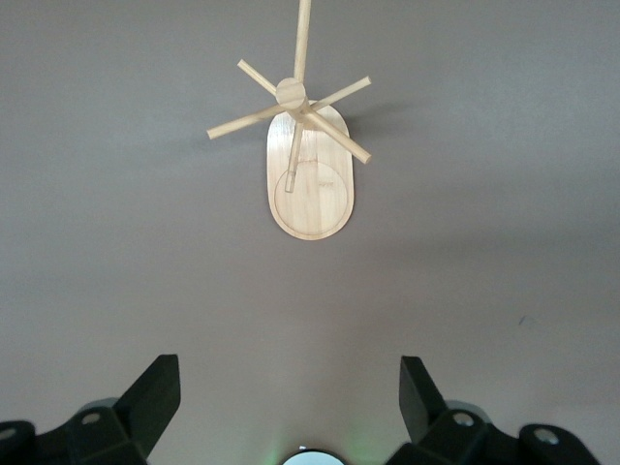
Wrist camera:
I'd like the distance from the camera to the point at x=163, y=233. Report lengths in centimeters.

~63.5 centimeters.

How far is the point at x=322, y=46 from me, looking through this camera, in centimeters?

~56.5 centimeters.

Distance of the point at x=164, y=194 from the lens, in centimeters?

~62.1 centimeters.

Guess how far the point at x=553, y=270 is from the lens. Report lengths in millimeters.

~627 millimeters.

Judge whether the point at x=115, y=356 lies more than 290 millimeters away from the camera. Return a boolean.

True

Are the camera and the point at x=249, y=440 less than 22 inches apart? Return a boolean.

False

